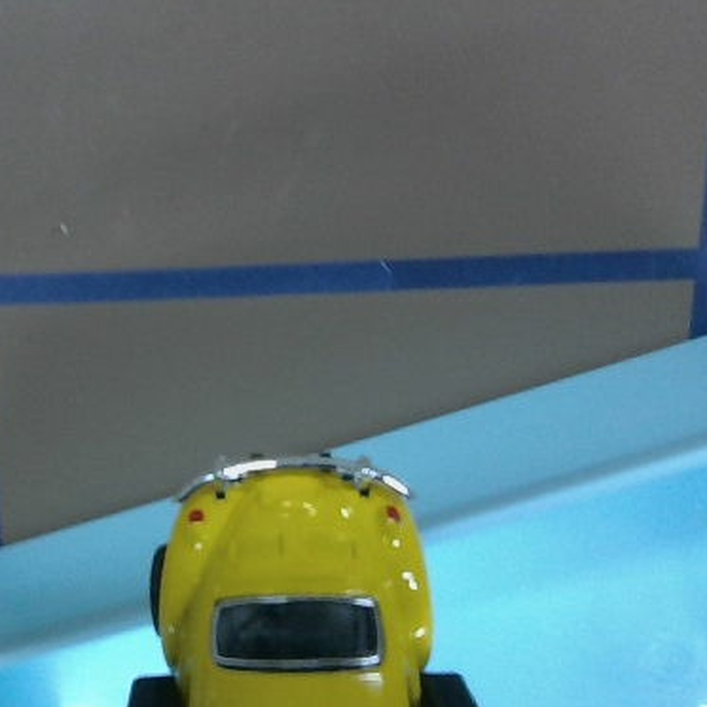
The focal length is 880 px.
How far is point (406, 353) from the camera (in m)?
0.290
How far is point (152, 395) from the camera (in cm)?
29.5
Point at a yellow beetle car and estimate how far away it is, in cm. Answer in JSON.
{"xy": [289, 577], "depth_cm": 14.9}
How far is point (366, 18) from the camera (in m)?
0.264
